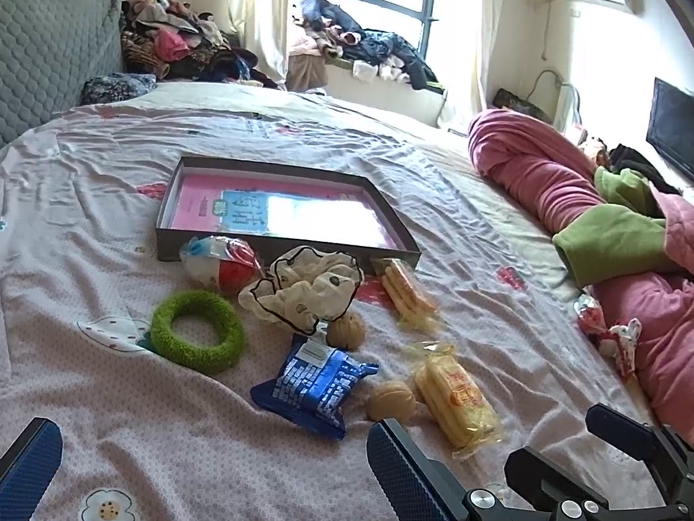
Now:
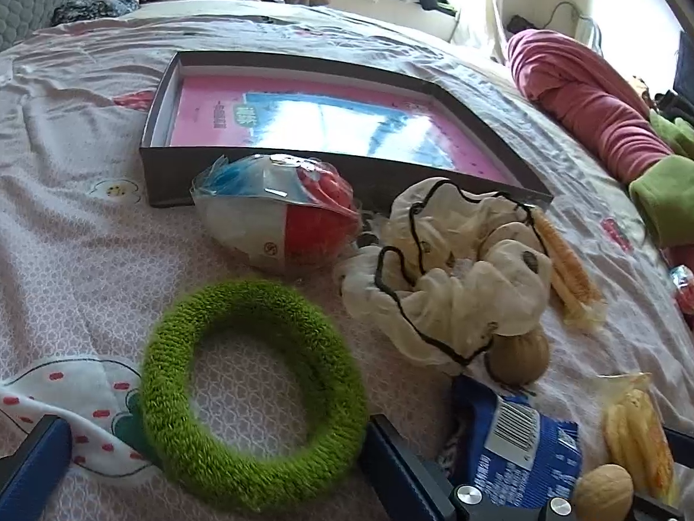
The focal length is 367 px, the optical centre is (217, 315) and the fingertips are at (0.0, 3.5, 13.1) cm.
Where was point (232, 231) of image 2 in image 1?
[196, 272]
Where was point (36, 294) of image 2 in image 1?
[102, 292]
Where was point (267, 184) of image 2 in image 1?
[212, 250]
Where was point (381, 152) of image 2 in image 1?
[304, 232]
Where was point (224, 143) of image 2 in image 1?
[203, 228]
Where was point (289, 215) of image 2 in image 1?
[220, 265]
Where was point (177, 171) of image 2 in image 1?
[174, 242]
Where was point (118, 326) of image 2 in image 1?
[141, 308]
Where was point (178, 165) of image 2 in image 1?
[175, 239]
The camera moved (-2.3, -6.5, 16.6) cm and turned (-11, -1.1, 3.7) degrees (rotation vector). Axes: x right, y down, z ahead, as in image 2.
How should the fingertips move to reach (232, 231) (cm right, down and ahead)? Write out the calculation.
Match in image 1: (196, 272)
Lens distortion: small
Without the rotation = (196, 272) rotated by (11, 1.1, -3.7) degrees = (197, 199)
Shift in x = 197 - 232 = -35 px
Pixels from centre = 197 - 217 = -20 px
Depth = (focal length · move right - pixels from centre · move ahead) / shift = (367 · (-2.3) - (-20) · 16.6) / (-35) = (-844.1 - (-332)) / (-35) = -512.1 / (-35) = 14.6 cm
Right of the camera = (x - centre x) · depth / focal length = (232 - 217) · 14.6 / 367 = 0.6 cm
Down from the camera = (y - centre y) · depth / focal length = (231 - 315) · 14.6 / 367 = -3.3 cm
Offset = (right, down, depth) - fingertips = (0.6, -3.3, 14.6) - (0.0, 3.5, 13.1) = (0.6, -6.8, 1.5) cm
Would the fingertips close on that exact spot? no
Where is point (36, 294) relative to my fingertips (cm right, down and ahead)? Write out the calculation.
Match in image 1: (102, 292)
Lens distortion: too large to triangulate
Depth ≈ 14.6 cm
Right of the camera ≈ -7.9 cm
Down from the camera ≈ -0.9 cm
Offset = (right, down, depth) - fingertips = (-7.9, -0.9, 14.6) - (0.0, 3.5, 13.1) = (-7.9, -4.4, 1.5) cm
Would the fingertips close on that exact spot? no
